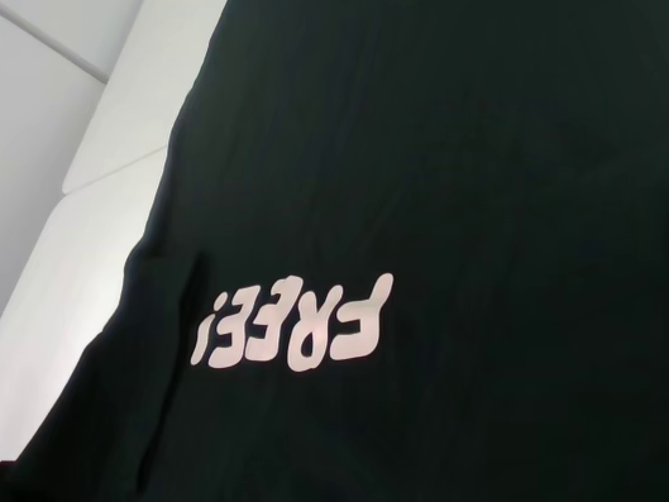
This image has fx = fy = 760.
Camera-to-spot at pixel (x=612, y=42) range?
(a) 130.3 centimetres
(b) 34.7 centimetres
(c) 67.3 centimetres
b
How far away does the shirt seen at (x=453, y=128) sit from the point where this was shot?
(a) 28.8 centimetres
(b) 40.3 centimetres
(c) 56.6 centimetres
b
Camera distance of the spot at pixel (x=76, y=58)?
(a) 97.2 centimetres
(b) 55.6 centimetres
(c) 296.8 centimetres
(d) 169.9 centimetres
a
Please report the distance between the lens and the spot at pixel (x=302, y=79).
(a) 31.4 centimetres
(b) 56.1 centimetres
b
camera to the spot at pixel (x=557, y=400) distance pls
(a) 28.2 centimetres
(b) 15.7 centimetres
a
